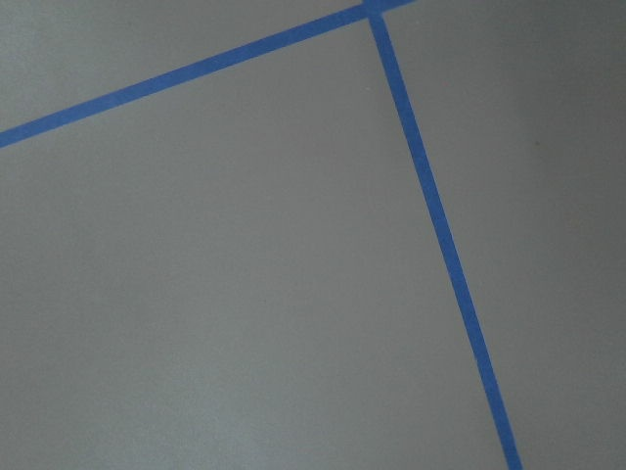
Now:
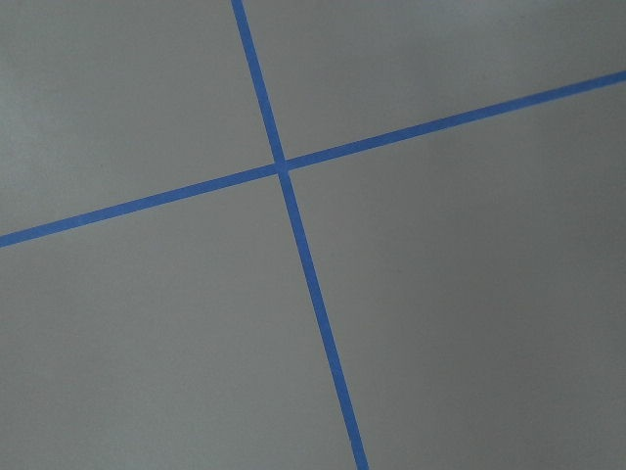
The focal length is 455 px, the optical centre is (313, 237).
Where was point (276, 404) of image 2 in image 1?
[381, 319]
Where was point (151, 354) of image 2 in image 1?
[221, 267]
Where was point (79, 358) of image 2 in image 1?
[134, 277]
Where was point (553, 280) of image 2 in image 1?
out of view
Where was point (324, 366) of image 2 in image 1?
[440, 270]
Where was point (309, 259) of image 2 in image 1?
[416, 134]
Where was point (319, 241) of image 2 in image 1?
[428, 108]
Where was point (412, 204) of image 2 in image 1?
[553, 48]
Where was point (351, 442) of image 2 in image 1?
[477, 358]
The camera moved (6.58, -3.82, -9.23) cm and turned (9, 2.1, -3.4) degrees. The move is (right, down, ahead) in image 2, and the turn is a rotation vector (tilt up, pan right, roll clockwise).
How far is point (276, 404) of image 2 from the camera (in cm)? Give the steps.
In image 1: (381, 319)
Lens distortion: small
Without the rotation = (381, 319) rotated by (-9, -2.1, 3.4) degrees = (359, 399)
Shift in x = 359 - 276 = 83 px
Pixels from centre = 359 - 313 = 46 px
Depth = (focal length * move right - pixels from centre * move ahead) / shift = (455 * 6.58 - 46 * (-9.23)) / 83 = (2993.9 - (-424.58)) / 83 = 3418.48 / 83 = 41.2 cm
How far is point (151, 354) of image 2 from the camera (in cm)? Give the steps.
In image 1: (221, 267)
Lens distortion: small
Without the rotation = (221, 267) rotated by (-9, -2.1, 3.4) degrees = (197, 334)
Shift in x = 197 - 151 = 46 px
Pixels from centre = 197 - 313 = -116 px
Depth = (focal length * move right - pixels from centre * move ahead) / shift = (455 * 6.58 - (-116) * (-9.23)) / 46 = (2993.9 - 1070.68) / 46 = 1923.22 / 46 = 41.8 cm
